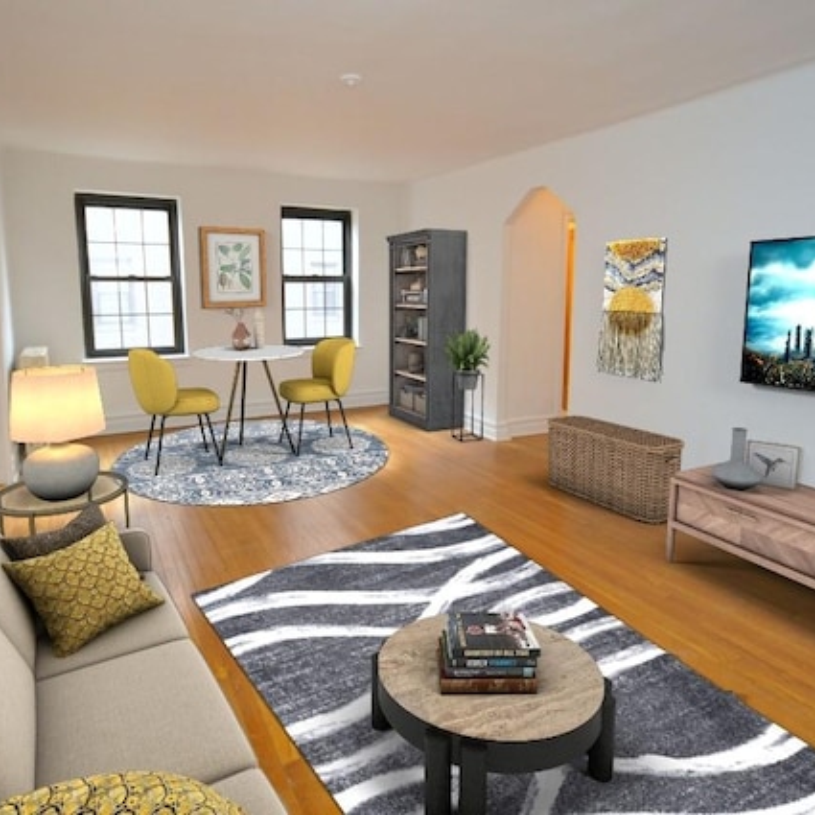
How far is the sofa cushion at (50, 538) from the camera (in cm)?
213.2
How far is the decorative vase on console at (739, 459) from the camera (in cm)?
313.1
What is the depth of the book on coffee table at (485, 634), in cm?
184.8
